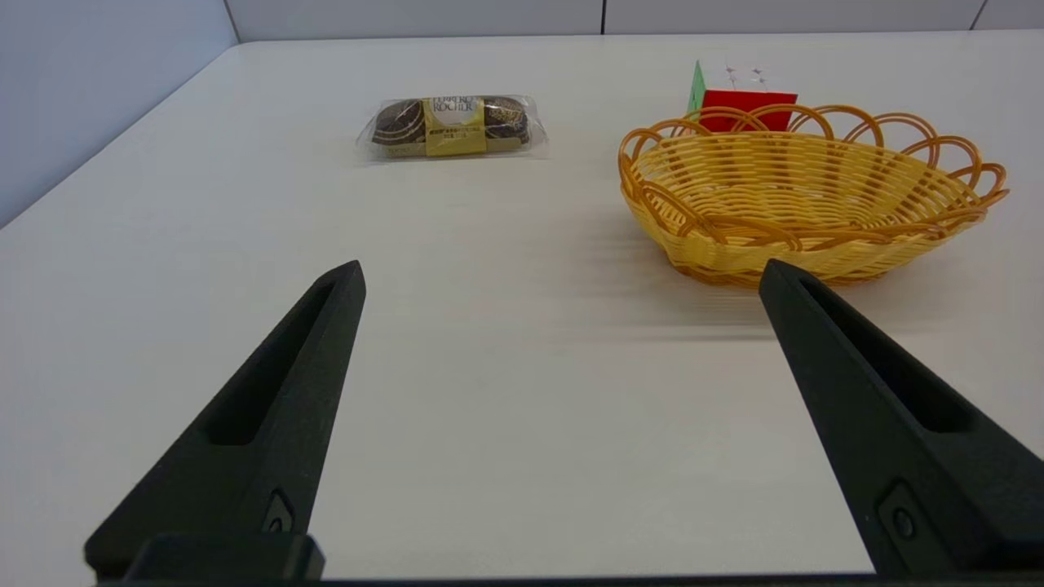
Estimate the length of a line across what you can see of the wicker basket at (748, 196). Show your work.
Physical span: about 17.2 cm
Edge pixels: (625, 198), (1007, 191)
Apparent span = sqrt((1007 - 625)^2 + (198 - 191)^2) = 382 px
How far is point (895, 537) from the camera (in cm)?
7.6
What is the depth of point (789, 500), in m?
0.18
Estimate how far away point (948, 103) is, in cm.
43.5
